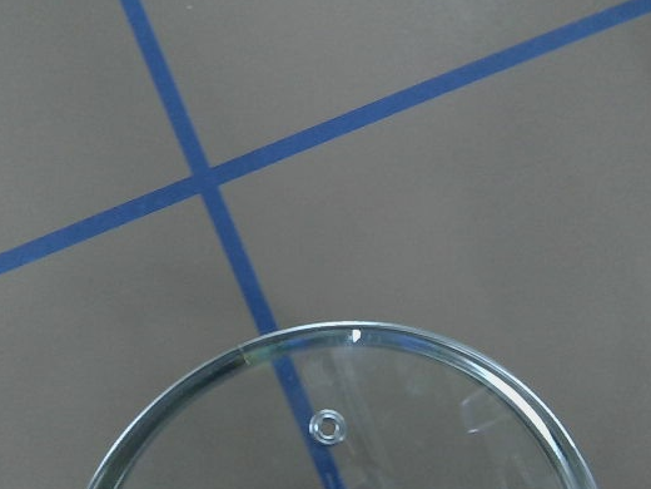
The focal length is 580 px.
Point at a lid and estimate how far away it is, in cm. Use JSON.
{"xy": [347, 454], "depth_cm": 27.7}
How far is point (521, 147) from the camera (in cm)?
30.1
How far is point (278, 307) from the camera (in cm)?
29.8
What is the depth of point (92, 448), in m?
0.296
